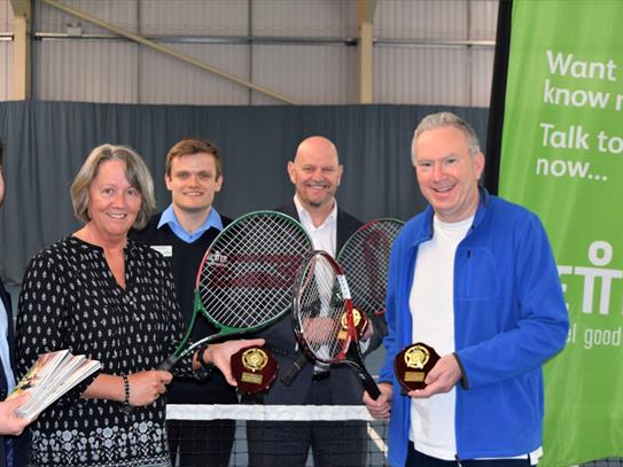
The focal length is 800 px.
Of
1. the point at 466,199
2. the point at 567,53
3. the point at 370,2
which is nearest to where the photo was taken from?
the point at 466,199

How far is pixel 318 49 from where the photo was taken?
17165 millimetres

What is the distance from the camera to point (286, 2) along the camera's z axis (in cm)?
1712

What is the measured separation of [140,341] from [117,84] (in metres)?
15.2

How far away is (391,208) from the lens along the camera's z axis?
17.2 metres

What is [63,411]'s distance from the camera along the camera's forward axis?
2454 mm

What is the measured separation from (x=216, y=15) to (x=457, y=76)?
5358 millimetres

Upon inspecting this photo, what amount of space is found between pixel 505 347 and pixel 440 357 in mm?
190

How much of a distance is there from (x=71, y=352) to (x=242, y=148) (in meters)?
14.6

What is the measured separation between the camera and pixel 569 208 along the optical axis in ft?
10.6

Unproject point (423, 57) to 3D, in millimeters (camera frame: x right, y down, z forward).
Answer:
(2420, -3791, 17505)

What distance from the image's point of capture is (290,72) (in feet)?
56.4

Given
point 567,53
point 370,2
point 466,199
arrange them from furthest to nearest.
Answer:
1. point 370,2
2. point 567,53
3. point 466,199

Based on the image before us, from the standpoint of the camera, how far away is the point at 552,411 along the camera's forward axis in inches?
129

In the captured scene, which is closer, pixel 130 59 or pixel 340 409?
pixel 340 409

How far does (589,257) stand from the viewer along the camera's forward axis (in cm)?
324

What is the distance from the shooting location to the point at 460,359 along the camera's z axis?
2382 mm

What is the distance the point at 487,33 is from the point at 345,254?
15.1 meters

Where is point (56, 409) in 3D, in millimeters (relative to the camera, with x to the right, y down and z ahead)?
(-785, 542, 2434)

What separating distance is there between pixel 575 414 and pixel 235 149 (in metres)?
14.0

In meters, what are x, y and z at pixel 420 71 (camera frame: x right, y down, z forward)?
(2.35, -3.50, 17.52)

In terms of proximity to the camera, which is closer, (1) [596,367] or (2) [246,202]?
(1) [596,367]

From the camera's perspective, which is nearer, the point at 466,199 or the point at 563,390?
the point at 466,199
